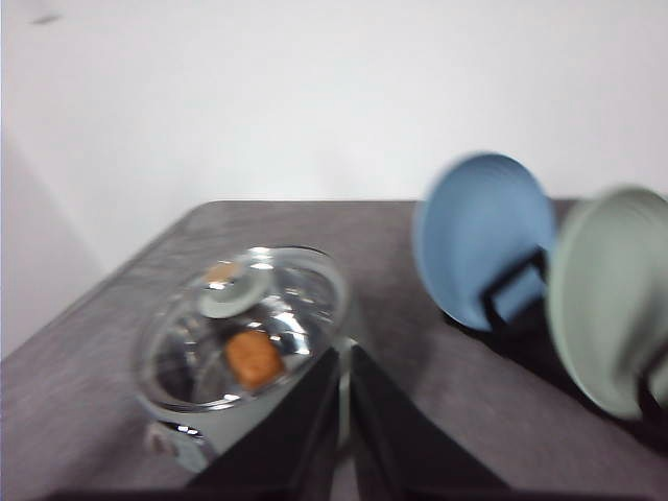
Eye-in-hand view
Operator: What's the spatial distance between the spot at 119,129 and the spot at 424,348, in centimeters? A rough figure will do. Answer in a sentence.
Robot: The actual distance between the spot at 119,129 and the spot at 424,348 is close to 97 centimeters.
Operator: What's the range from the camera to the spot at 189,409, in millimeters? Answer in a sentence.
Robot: The spot at 189,409 lies at roughly 412 millimeters from the camera.
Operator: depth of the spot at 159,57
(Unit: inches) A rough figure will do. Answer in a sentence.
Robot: From where the picture was taken, the spot at 159,57 is about 38 inches away.
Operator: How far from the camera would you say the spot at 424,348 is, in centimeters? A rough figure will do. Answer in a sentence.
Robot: The spot at 424,348 lies at roughly 57 centimeters from the camera.
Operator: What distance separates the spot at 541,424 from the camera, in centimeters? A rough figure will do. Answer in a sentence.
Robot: The spot at 541,424 lies at roughly 46 centimeters from the camera.
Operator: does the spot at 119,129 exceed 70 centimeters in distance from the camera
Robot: yes
